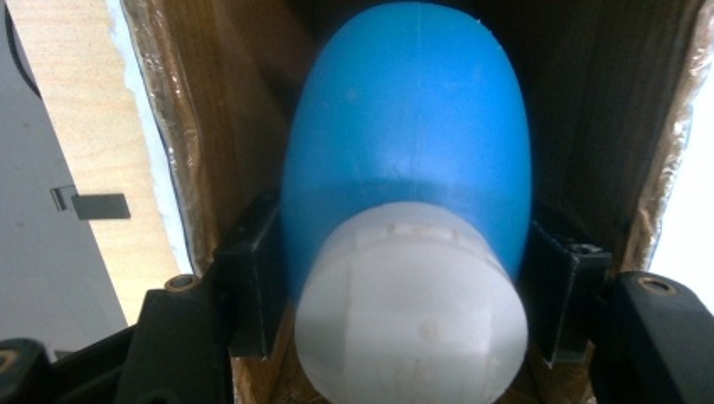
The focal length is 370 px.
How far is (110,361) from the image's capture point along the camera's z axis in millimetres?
64

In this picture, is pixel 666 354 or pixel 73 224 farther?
pixel 73 224

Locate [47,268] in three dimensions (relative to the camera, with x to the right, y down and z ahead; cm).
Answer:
(-100.8, 21.5, 118.1)

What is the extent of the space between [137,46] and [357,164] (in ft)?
0.15

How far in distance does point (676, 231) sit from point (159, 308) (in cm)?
30.4

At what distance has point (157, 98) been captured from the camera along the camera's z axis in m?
0.07

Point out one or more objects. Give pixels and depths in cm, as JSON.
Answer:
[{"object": "white cap", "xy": [413, 312], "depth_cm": 5.6}, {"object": "blue bottle", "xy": [404, 135], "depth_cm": 7.1}]

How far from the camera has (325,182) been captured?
75mm

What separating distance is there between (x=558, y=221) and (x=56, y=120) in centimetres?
33.4

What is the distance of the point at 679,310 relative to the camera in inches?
2.39

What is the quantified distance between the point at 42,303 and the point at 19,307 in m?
0.10

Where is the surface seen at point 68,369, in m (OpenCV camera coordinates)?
(-0.049, 0.028, 0.061)

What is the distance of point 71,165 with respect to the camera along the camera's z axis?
0.932 ft

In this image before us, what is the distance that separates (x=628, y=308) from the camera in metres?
0.06

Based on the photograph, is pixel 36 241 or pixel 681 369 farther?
pixel 36 241

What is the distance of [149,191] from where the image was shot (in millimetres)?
288

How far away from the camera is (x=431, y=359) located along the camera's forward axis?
0.06 meters

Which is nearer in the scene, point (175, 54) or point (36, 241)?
point (175, 54)
